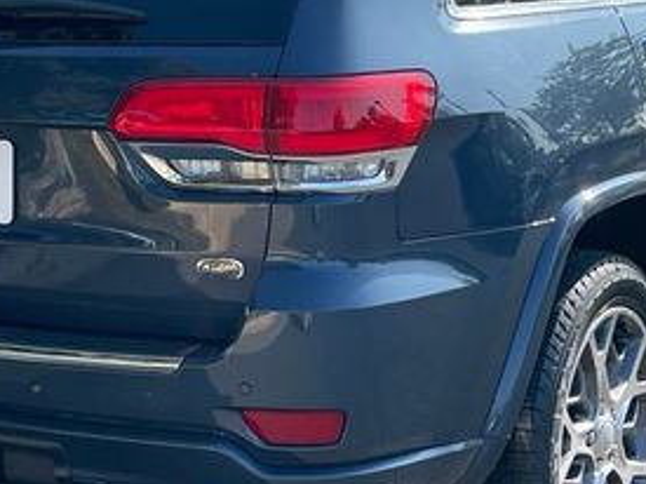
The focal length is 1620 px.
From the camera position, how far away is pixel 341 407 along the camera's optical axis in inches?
117

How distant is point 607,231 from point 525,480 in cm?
75

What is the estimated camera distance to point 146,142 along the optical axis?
2.98 m

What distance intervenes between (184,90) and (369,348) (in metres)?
0.58

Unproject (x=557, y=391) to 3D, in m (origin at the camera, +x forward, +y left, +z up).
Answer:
(3.39, -0.49, -0.31)

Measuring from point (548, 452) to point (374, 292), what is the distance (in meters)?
0.67

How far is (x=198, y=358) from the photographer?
2968 millimetres

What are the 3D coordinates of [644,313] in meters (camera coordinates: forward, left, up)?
(3.79, -0.75, -0.17)

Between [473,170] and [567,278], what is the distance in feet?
1.66

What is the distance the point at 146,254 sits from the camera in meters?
3.01

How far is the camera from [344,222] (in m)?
2.92

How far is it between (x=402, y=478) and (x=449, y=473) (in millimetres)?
122

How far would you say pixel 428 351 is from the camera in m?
3.05

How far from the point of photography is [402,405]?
3036mm

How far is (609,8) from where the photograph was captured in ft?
12.3

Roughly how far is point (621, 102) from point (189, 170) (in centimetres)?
115

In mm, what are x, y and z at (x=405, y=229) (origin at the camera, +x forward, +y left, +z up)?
(2993, -152, 24)

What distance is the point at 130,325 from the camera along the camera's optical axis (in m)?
3.08
